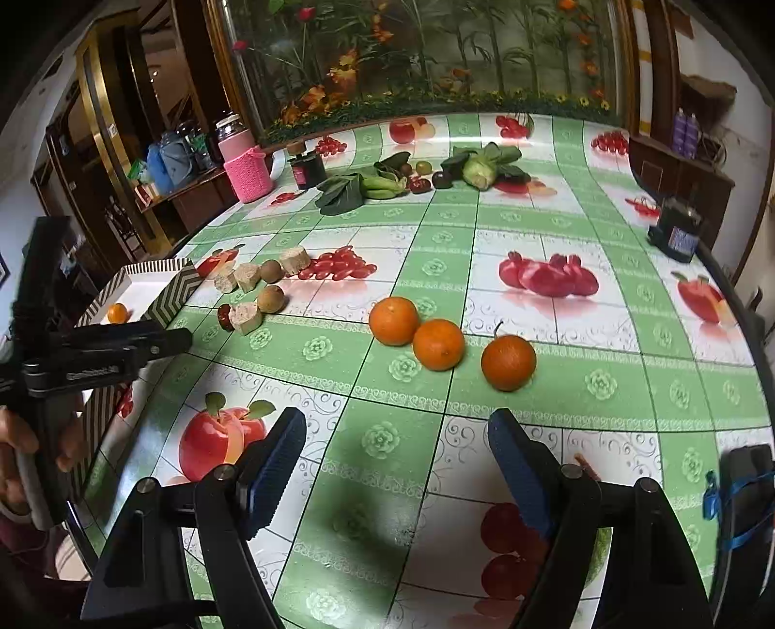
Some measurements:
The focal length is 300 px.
The orange at <440, 343> has a width of 3.0 centimeters.
The orange at <440, 343> lies at roughly 16.8 centimeters from the camera.
The distance from the camera to the pink knitted jar at <251, 182> comes out to 47.6 centimeters.
